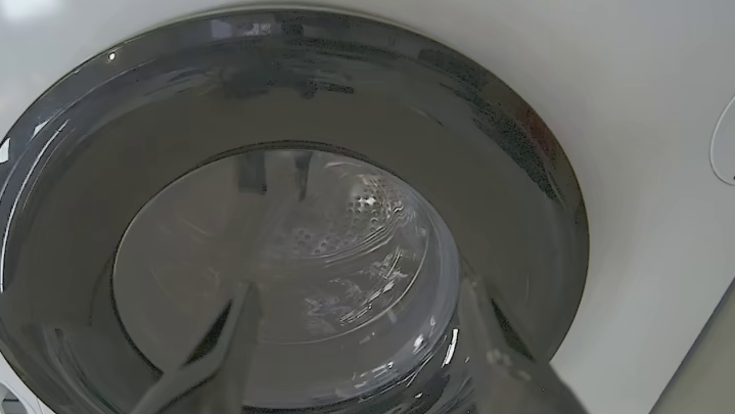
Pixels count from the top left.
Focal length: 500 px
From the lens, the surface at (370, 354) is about 47.2 centimetres away.
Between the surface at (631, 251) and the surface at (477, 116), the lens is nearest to the surface at (477, 116).
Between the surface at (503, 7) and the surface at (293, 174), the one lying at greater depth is the surface at (293, 174).
